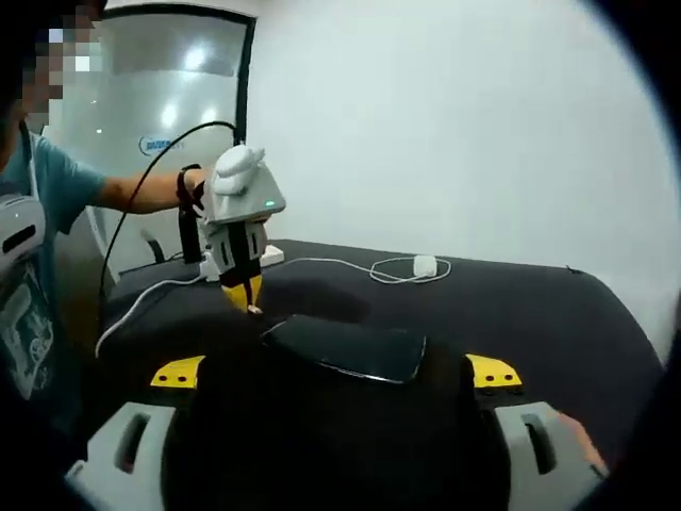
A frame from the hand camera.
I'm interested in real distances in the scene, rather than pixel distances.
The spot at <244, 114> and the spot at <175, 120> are 39.0 centimeters apart.
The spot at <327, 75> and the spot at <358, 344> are 83.8 centimeters apart.
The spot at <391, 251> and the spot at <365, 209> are 14.9 centimeters apart.
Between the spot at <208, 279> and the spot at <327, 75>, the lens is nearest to the spot at <208, 279>.
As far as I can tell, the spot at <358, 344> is 20.2 centimeters from the camera.
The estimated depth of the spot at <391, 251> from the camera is 62.3 centimeters.
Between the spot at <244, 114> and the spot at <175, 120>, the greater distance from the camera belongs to the spot at <244, 114>.
